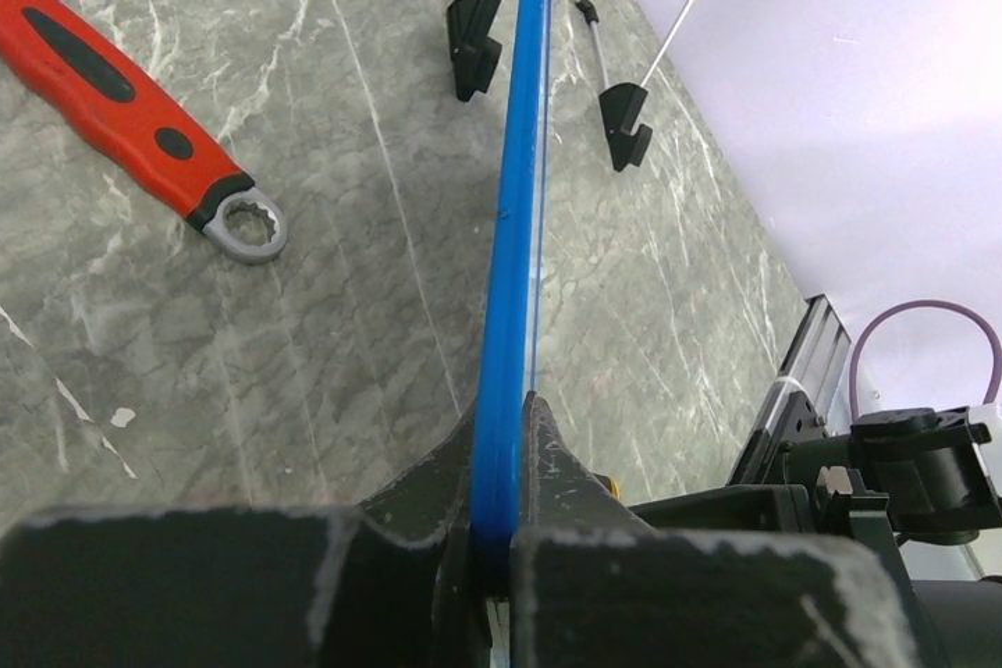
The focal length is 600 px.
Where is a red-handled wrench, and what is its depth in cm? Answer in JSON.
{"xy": [63, 59], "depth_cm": 21.5}
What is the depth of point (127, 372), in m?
0.212
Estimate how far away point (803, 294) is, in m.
0.711
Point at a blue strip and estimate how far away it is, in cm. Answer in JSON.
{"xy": [510, 285], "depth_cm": 9.2}
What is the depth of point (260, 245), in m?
0.257
